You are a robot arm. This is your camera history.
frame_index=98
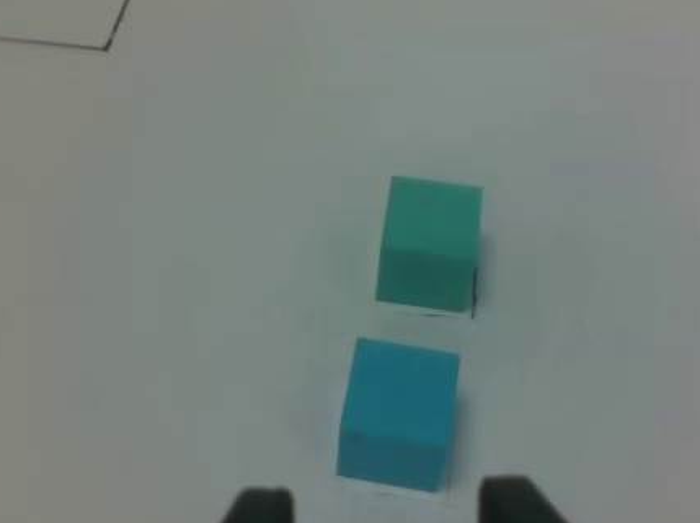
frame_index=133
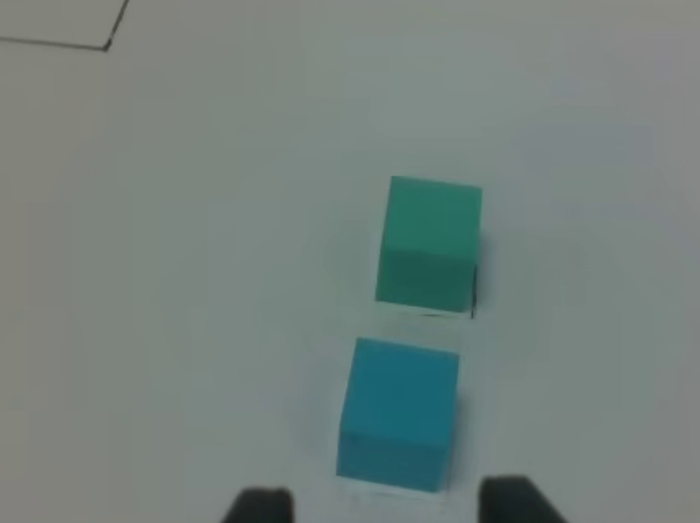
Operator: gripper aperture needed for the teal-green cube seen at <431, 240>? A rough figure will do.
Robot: ~4 cm
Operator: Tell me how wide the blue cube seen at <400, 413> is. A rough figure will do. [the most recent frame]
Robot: ~4 cm
